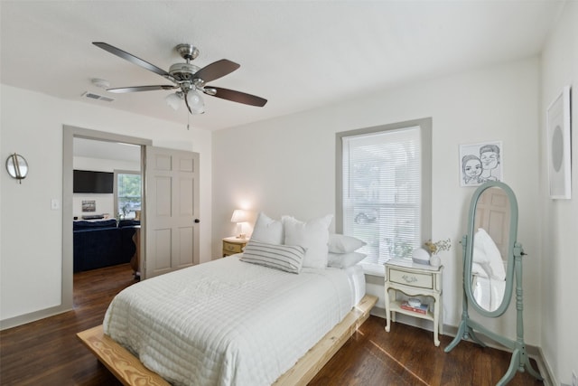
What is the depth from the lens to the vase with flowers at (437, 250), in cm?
264.5
